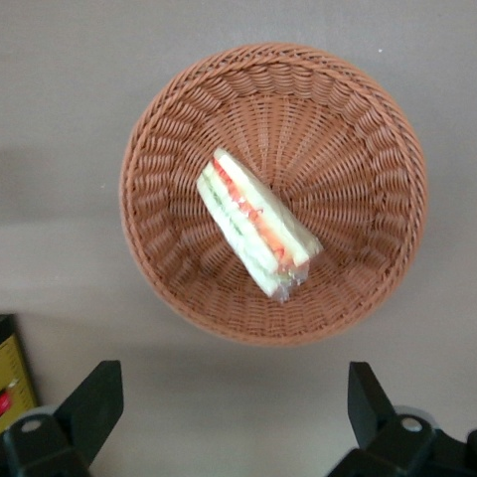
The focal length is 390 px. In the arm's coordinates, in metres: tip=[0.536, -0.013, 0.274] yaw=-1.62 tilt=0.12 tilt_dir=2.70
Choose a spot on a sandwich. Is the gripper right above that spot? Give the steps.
Sandwich: pixel (256, 225)
Spot straight below the gripper: (259, 255)
Offset right in the picture ≈ -0.003 m
Offset up in the picture ≈ 0.022 m
Picture right, in the arm's axes = (cos(yaw), sin(yaw)) = (cos(-1.62), sin(-1.62)) = (-0.049, -0.999)
Picture up, in the arm's axes = (-sin(yaw), cos(yaw)) = (0.999, -0.049)
Move = offset right * picture right + offset up * picture up = -0.003 * (-0.049, -0.999) + 0.022 * (0.999, -0.049) = (0.022, 0.002) m
Goal = tip + move = (0.536, -0.013) + (0.022, 0.002) = (0.558, -0.011) m
Length of the move = sqrt(0.022^2 + 0.002^2) = 0.022 m
Lined up (within 0.02 m)? 0.022 >= 0.02, so no
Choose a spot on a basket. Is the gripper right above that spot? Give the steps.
Basket: pixel (364, 149)
Spot straight below the gripper: (259, 255)
Offset right in the picture ≈ 0.100 m
Offset up in the picture ≈ 0.079 m
Picture right, in the arm's axes = (cos(yaw), sin(yaw)) = (cos(-1.62), sin(-1.62)) = (-0.049, -0.999)
Picture up, in the arm's axes = (-sin(yaw), cos(yaw)) = (0.999, -0.049)
Move = offset right * picture right + offset up * picture up = 0.100 * (-0.049, -0.999) + 0.079 * (0.999, -0.049) = (0.074, -0.104) m
Goal = tip + move = (0.536, -0.013) + (0.074, -0.104) = (0.610, -0.117) m
Length of the move = sqrt(0.074^2 + (-0.104)^2) = 0.128 m
Lined up (within 0.02 m)? 0.128 >= 0.02, so no
